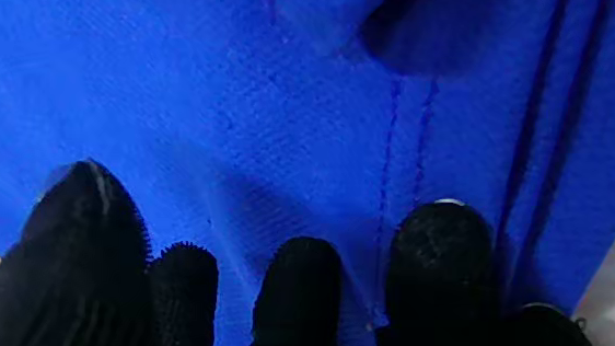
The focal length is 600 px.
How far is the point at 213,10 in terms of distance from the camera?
129mm

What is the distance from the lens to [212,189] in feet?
0.517

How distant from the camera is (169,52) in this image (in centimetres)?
14.2

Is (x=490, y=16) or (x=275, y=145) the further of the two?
(x=275, y=145)

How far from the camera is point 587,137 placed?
0.101 meters

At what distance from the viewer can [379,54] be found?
0.112 m

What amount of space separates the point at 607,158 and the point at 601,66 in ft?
0.047

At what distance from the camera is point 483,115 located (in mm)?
107

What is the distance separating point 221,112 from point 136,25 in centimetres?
2.9

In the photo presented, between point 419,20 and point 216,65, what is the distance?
0.159 ft

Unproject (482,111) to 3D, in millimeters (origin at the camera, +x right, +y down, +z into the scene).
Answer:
(28, -9, 107)

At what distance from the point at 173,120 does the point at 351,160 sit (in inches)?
1.99

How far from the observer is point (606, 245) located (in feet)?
0.354

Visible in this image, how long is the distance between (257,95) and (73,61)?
0.203 ft

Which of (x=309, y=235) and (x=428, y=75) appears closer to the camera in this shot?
(x=428, y=75)

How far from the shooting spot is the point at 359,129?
12.4cm

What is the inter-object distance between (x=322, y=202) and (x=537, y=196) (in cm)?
4.5

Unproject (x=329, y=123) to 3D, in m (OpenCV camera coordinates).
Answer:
(0.004, -0.010, 0.127)

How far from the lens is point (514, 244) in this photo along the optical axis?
0.379ft

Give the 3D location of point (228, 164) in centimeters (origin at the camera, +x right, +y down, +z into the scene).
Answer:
(-2.0, -0.2, 14.9)
